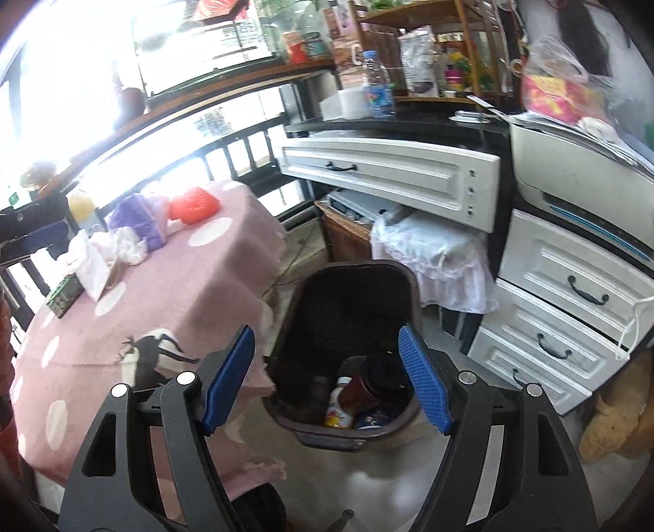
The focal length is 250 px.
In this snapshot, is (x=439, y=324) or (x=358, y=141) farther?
(x=439, y=324)

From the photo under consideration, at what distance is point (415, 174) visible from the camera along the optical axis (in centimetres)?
45.8

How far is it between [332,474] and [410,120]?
96.3cm

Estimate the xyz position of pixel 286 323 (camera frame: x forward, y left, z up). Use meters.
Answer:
(0.382, 0.066, -0.090)

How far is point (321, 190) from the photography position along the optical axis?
105.5 centimetres

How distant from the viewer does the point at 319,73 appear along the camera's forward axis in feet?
3.333

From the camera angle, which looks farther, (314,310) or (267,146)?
(267,146)

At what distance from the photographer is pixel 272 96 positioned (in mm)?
1314

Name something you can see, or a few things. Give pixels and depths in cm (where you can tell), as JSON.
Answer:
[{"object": "pink table", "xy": [196, 287], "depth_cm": 21.8}, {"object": "printer", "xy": [581, 184]}, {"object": "white lace cover", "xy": [433, 254]}, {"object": "dark brown trash bin", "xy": [348, 303], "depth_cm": 49.3}, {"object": "bottle", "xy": [341, 403]}]

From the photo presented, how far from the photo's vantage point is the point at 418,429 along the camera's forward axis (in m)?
0.486

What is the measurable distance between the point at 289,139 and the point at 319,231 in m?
0.760

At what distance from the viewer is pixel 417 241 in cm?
59.6

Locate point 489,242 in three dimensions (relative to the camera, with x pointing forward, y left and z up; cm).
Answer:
(47.4, -35.8, 5.1)

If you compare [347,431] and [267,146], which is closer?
[347,431]

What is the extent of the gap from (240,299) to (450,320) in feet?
2.538

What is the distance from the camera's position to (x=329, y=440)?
0.766 ft

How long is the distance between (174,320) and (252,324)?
0.297ft

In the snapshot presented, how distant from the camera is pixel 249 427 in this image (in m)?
0.724
